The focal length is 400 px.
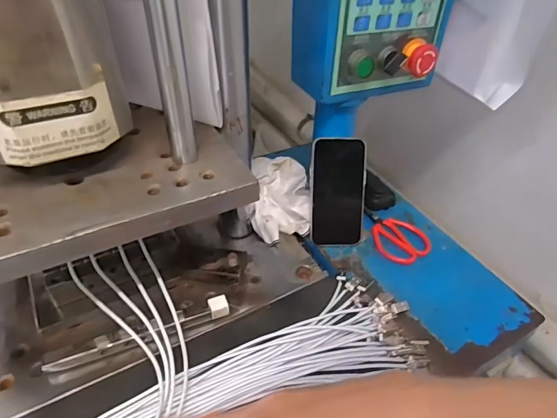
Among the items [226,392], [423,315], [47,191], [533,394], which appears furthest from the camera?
[423,315]

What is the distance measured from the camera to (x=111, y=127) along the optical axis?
0.340 metres

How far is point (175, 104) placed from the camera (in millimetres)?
351

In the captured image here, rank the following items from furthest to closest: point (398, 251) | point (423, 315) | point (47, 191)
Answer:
point (398, 251)
point (423, 315)
point (47, 191)

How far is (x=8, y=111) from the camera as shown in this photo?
0.294 metres

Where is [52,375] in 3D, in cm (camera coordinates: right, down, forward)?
(-22.6, 16.8, 42.0)

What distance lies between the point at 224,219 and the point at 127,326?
0.624ft

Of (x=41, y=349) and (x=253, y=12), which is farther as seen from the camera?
(x=253, y=12)

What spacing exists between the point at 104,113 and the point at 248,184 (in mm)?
128

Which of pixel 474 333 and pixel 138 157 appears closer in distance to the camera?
pixel 138 157

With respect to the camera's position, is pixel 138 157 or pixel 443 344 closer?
pixel 138 157

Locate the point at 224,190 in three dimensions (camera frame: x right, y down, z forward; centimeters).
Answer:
(-4.6, -1.6, 35.4)

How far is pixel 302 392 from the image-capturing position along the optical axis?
25.7 cm

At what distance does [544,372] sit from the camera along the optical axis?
0.815 metres

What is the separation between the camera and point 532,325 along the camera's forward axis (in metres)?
0.461

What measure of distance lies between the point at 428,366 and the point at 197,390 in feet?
0.778

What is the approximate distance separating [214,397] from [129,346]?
0.367 feet

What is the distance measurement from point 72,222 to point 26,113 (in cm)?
8.3

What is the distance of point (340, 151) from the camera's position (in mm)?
529

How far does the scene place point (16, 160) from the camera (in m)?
0.320

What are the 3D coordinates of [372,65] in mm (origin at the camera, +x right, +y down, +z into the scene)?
(108, -163, 450)

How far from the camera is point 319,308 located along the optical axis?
0.468 metres

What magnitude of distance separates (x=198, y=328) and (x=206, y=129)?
220 millimetres
